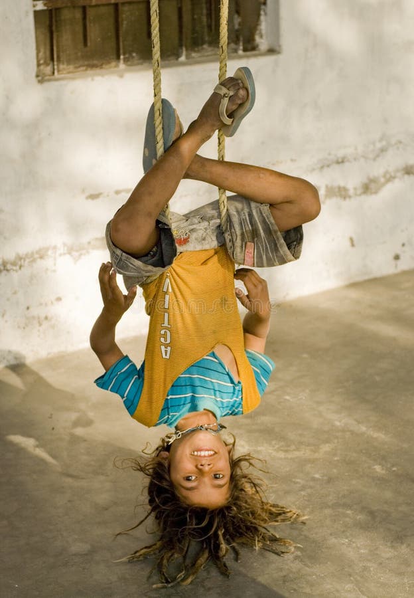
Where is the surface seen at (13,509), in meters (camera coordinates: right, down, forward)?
(-0.62, 0.67, 2.99)

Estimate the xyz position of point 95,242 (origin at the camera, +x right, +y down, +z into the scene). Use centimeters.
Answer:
(-49, -25, 410)

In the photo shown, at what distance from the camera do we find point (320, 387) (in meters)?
3.79

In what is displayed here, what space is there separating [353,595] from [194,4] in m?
2.73

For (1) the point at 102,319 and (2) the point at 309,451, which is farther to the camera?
(2) the point at 309,451

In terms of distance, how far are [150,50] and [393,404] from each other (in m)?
1.84

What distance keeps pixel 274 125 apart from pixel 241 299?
1.87 m

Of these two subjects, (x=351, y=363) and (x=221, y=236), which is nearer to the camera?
(x=221, y=236)

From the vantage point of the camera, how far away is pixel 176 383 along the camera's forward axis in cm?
275

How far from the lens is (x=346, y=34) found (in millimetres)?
4605

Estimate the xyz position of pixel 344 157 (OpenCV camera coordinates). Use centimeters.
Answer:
(70, -72, 476)

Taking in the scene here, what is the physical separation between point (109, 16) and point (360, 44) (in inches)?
53.7

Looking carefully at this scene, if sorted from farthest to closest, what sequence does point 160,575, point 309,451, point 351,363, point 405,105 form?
point 405,105, point 351,363, point 309,451, point 160,575

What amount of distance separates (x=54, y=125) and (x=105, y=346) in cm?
141

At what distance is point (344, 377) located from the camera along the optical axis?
3.87 meters

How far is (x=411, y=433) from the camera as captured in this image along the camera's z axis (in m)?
3.41

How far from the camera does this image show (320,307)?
463cm

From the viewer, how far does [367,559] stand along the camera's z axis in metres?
2.73

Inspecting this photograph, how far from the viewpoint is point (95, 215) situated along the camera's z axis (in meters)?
4.08

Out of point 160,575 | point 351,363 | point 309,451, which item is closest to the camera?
point 160,575

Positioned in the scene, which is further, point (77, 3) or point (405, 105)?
point (405, 105)

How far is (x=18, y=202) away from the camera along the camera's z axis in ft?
12.7

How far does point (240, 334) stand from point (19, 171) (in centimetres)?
147
